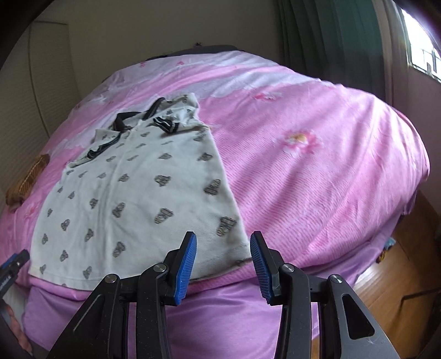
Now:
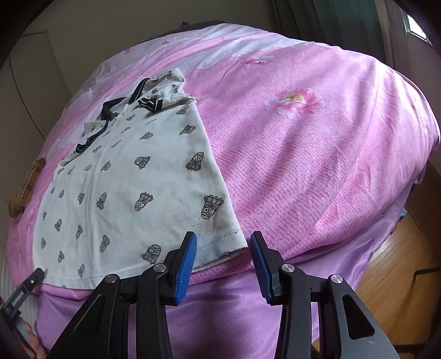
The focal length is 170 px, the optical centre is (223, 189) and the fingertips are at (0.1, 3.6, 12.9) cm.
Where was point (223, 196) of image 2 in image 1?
[236, 218]
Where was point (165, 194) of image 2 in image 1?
[184, 212]
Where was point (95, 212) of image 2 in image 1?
[110, 219]
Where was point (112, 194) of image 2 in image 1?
[130, 204]
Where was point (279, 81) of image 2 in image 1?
[286, 120]
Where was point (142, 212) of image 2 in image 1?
[162, 225]
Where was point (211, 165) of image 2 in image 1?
[226, 192]
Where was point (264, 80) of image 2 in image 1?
[273, 118]
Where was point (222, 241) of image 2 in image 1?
[233, 252]
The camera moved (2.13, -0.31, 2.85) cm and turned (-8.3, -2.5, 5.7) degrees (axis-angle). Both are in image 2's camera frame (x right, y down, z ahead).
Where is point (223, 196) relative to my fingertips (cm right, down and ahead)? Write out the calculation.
Match in image 1: (236, 218)
Lens distortion: small
Without the rotation = (236, 218) rotated by (8.3, 2.5, -5.7) degrees = (245, 191)
Parallax in x = 245 - 223 = 22 px
Pixels from centre = 245 - 223 = 22 px
Depth = (focal length * move right - pixels from centre * move ahead) / parallax = (170 * 2.13 - 22 * 2.85) / 22 = (362.1 - 62.7) / 22 = 299.4 / 22 = 13.6 cm
Right of the camera = (x - centre x) * depth / focal length = (223 - 223) * 13.6 / 170 = 0.0 cm
Down from the camera = (y - centre y) * depth / focal length = (196 - 189) * 13.6 / 170 = 0.6 cm
Offset = (right, down, depth) - fingertips = (0.0, 0.6, 13.6) - (0.1, 3.6, 12.9) = (-0.1, -3.0, 0.7) cm
Would closing now pinch that exact spot? no
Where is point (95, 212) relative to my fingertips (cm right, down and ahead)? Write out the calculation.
Match in image 1: (110, 219)
Lens distortion: too large to triangulate
Depth by eye ~ 15.9 cm
Right of the camera ~ -15.2 cm
Down from the camera ~ 2.7 cm
Offset = (right, down, depth) - fingertips = (-15.2, 2.7, 15.9) - (0.1, 3.6, 12.9) = (-15.3, -0.9, 3.0) cm
Would closing now pinch that exact spot? no
